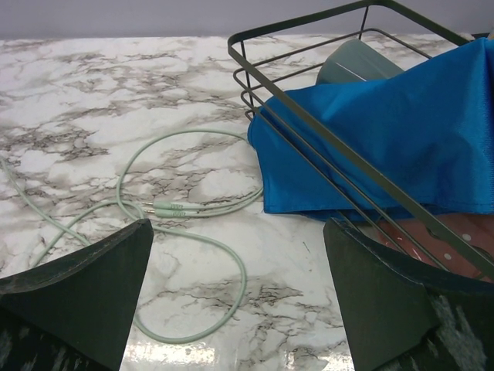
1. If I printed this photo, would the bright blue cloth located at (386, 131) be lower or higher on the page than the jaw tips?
higher
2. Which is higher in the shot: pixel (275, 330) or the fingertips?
the fingertips
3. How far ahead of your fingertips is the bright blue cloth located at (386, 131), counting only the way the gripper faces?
~3.5 in
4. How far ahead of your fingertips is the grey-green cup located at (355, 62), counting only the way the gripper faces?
~9.2 in
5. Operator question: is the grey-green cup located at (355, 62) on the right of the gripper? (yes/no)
yes
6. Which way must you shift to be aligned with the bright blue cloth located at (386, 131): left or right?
right
